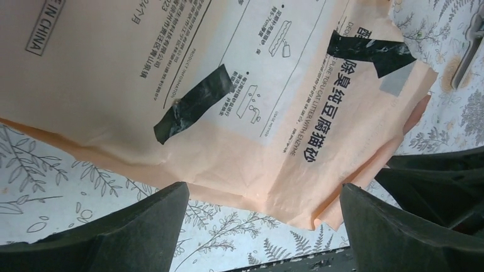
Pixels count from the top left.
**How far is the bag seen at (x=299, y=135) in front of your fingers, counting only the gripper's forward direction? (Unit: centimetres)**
7.1 centimetres

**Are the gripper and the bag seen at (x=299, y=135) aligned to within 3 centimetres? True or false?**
false

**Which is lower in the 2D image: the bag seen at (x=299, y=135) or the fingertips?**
the fingertips

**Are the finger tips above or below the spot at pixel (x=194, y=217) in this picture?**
above

